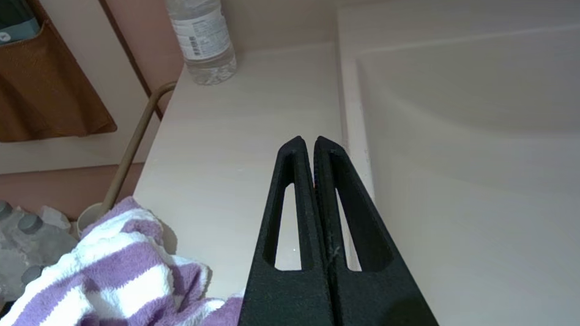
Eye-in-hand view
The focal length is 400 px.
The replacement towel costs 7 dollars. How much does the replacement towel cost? The replacement towel costs 7 dollars.
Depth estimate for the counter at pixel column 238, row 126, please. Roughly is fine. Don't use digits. Forty-seven centimetres
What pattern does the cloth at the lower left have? The cloth has purple and white stripes.
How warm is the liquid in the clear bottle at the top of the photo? The photo can't show the temperature of the liquid in the bottle.
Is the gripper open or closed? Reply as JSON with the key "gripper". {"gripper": "closed"}
